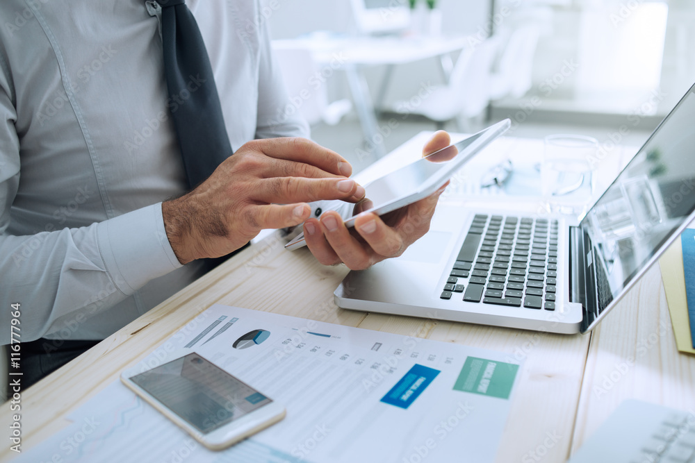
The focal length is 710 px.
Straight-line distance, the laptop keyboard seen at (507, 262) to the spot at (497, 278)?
About 1.4 inches
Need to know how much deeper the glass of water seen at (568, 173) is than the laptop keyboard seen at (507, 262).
About 8.5 inches
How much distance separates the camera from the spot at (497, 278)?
About 24.5 inches
